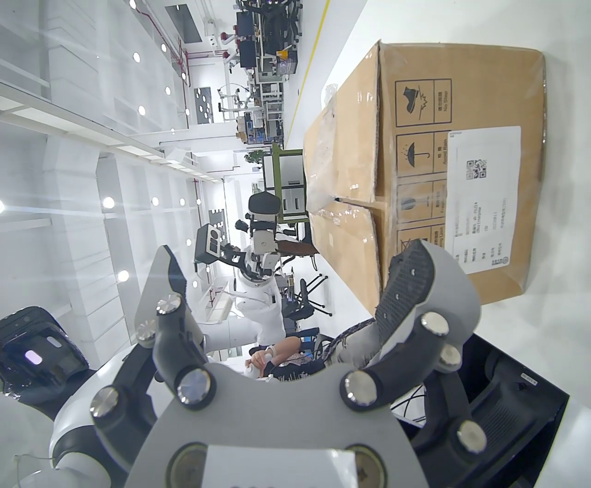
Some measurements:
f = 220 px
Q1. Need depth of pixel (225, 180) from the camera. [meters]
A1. 7.03

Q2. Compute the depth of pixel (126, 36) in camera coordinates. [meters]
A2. 4.65

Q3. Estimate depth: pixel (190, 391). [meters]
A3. 0.05

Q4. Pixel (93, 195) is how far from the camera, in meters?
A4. 4.53

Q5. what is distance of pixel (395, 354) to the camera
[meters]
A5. 0.06

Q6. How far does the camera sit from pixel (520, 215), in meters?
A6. 0.19

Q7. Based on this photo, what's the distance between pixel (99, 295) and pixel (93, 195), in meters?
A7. 2.12

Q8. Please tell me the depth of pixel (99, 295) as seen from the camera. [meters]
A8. 4.30

